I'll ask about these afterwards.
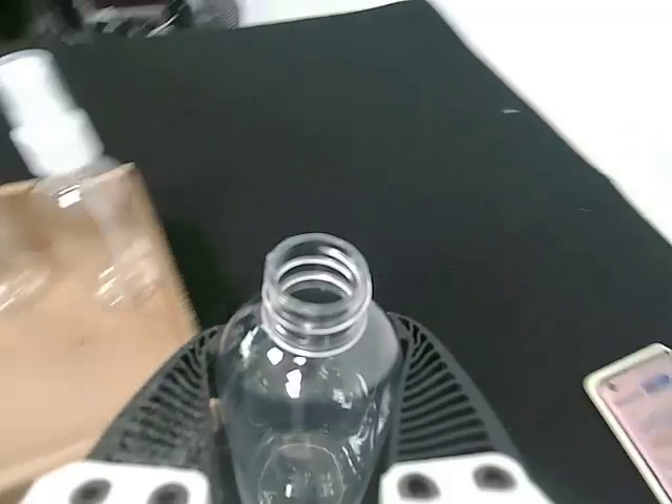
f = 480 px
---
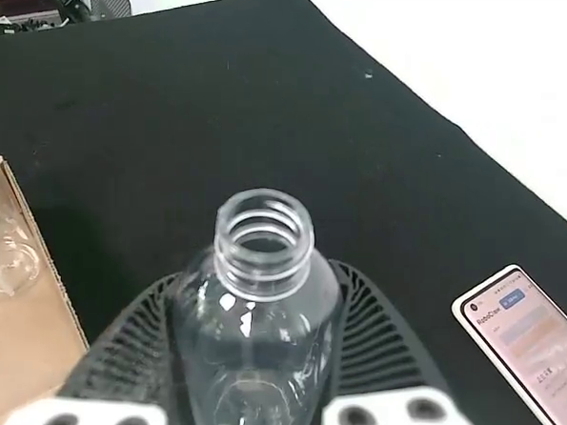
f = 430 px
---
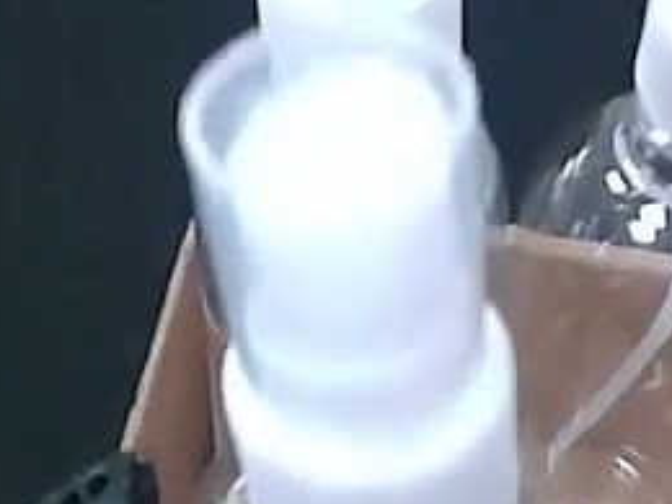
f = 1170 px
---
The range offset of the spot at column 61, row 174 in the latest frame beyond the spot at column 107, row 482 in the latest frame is 165 millimeters.
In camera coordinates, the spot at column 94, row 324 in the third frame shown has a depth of 251 millimeters.
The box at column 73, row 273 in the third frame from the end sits 276 millimeters from the camera.
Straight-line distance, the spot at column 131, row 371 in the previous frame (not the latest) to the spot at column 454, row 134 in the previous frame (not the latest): 356 millimeters.
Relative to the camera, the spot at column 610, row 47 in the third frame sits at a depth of 315 millimeters.
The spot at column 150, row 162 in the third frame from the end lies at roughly 327 millimeters from the camera.
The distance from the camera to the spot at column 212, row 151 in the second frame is 332 millimeters.
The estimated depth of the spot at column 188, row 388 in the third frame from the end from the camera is 103 millimeters.
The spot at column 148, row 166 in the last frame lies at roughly 283 millimeters from the camera.
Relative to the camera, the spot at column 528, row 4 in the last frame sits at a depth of 325 millimeters.
